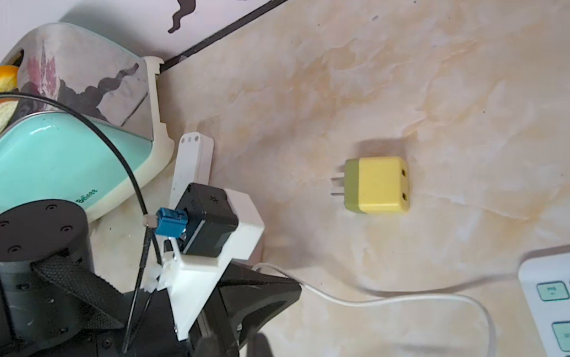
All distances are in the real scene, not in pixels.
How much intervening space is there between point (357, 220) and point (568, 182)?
0.476 ft

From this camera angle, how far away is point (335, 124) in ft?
1.253

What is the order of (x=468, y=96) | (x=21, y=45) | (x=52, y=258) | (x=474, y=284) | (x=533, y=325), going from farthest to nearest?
(x=21, y=45) > (x=468, y=96) > (x=474, y=284) > (x=533, y=325) > (x=52, y=258)

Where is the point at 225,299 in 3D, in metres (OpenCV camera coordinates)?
(-0.044, 0.079, 0.268)

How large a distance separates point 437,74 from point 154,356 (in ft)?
1.009

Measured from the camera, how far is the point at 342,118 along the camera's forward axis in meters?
0.379

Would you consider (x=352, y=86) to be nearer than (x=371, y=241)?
No

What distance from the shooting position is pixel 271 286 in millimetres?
304

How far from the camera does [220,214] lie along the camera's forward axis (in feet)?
0.703

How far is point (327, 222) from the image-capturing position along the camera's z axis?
36.5cm

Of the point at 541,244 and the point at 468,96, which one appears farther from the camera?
the point at 468,96

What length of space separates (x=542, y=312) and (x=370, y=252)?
0.113 meters

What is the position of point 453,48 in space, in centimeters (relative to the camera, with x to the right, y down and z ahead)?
(14.1, -10.5, 33.8)

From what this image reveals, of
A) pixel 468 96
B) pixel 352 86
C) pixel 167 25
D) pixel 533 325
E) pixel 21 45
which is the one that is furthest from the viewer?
pixel 167 25

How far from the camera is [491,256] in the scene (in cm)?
29.4

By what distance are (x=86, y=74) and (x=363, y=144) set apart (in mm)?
333

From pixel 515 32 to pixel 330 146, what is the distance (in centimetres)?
16.8

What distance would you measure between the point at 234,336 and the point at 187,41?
17.46 inches

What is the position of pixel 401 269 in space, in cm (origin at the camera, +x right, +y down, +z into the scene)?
(9.0, 6.6, 32.3)

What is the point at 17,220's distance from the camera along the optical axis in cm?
20.9

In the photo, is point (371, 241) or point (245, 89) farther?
point (245, 89)

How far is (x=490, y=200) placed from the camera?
0.301 metres

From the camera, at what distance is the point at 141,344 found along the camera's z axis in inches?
9.55
